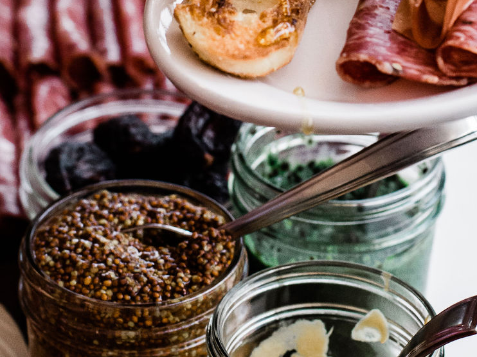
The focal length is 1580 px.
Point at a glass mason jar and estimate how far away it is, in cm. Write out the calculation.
Pixel: (341, 219)
Edges: (229, 176), (432, 237)
Span in pixels = sqrt((432 - 229)^2 + (237 - 176)^2) = 212 px
True span ≈ 7.4 cm
Depth = focal length * true span / span in pixels = 1580 * 7.4 / 212 = 55.2 cm
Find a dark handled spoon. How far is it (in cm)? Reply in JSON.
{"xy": [439, 333], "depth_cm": 46.0}
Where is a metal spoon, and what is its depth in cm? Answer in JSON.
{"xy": [346, 176], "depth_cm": 48.9}
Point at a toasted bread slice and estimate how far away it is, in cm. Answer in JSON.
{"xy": [249, 2], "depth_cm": 51.7}
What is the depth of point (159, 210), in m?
0.52
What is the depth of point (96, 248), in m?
0.51
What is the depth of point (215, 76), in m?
0.49
